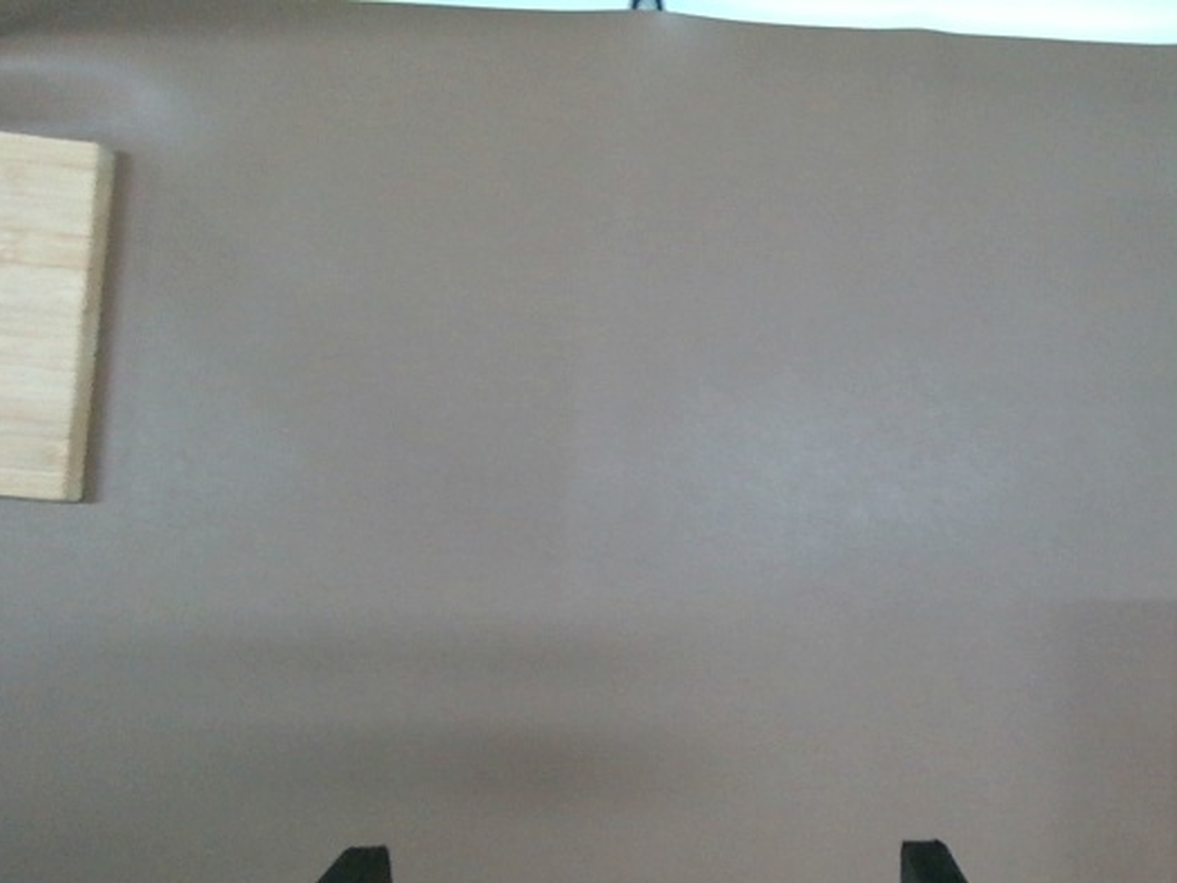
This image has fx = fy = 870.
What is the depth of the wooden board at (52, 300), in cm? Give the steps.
Actual span ~ 23.7 cm
Edges: (52, 139), (52, 500)
Span in pixels = 500 - 139 = 361 px
Depth = focal length * actual span / span in pixels = 870 * 23.7 / 361 = 57.1 cm
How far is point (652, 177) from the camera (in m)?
0.588
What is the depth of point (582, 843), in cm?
58.1
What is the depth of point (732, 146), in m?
0.589
